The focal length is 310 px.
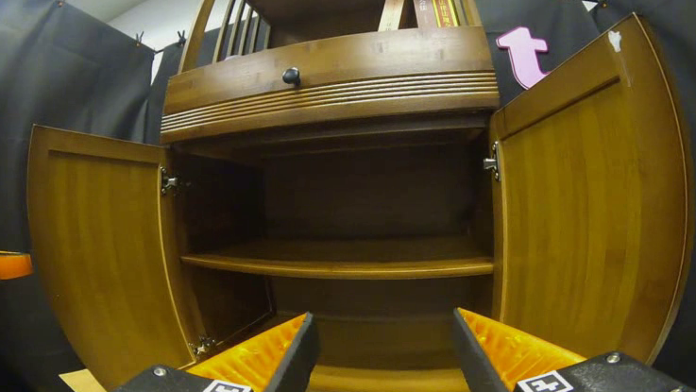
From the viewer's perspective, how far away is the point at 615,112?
0.121 m

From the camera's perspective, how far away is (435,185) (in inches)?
27.83

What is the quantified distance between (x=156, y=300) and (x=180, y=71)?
45.0 cm

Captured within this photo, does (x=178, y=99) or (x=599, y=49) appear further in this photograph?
(x=178, y=99)

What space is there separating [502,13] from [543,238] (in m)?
1.009

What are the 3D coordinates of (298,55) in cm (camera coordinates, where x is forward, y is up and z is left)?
(39.2, 22.9, 7.5)

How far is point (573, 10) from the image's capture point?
0.684 metres

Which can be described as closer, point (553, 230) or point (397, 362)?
point (553, 230)

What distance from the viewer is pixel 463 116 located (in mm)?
365

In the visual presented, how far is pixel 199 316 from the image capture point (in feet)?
1.691

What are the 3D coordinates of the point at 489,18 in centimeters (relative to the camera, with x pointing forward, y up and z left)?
(79.6, 69.5, -48.4)

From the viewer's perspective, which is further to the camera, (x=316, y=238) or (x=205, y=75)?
(x=316, y=238)

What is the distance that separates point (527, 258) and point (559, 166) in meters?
0.132

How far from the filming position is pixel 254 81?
0.399 metres

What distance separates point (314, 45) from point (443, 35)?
7.33 inches

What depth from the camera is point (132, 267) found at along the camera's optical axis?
0.383m

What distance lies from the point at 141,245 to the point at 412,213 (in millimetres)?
587

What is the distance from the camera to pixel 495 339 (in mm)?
109

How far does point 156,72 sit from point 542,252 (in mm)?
1278

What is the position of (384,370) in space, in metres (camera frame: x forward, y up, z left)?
(0.542, -0.424, -0.068)

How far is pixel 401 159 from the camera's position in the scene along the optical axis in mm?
724

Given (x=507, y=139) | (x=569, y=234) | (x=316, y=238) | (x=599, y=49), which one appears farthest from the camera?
(x=316, y=238)

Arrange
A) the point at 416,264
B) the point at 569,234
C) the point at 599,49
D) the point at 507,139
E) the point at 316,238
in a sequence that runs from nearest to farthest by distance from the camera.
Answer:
the point at 599,49
the point at 569,234
the point at 507,139
the point at 416,264
the point at 316,238
